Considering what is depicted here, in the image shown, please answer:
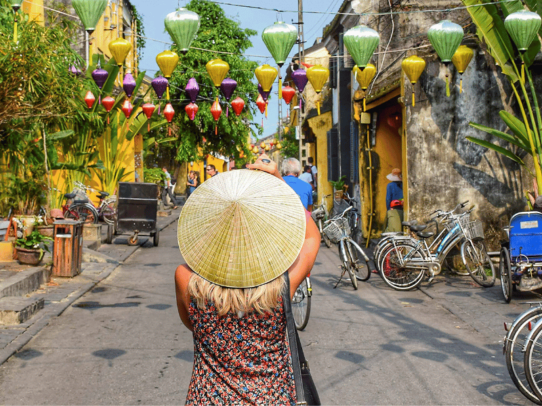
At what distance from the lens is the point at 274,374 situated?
2.78m

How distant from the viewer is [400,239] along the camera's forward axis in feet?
35.3

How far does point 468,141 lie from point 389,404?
7966 millimetres

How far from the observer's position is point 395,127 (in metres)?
17.1

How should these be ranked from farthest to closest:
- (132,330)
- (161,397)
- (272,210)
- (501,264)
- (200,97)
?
(200,97), (501,264), (132,330), (161,397), (272,210)

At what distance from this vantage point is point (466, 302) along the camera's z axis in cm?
948

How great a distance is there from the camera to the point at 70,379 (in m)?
5.88

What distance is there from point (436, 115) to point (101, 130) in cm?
1073

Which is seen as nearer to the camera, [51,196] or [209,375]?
[209,375]

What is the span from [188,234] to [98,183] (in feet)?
74.5

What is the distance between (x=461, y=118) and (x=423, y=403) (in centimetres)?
788

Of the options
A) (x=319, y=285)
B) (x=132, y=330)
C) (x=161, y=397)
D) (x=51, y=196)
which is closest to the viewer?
(x=161, y=397)

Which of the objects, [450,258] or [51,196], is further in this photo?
[51,196]

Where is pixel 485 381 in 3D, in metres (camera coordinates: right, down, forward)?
(1.72, 1.44, 5.83)

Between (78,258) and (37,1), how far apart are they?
12564 millimetres

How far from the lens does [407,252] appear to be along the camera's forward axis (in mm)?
10809

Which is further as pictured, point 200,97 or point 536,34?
point 200,97

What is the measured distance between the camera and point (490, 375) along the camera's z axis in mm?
6007

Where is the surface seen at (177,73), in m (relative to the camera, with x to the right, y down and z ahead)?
(-4.36, -6.02, 33.23)

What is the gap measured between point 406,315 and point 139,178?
844 inches

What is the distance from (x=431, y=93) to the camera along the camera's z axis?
12260mm

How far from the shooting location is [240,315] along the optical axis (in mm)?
2714

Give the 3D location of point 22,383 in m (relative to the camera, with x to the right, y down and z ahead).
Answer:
(-2.03, 1.48, 5.81)
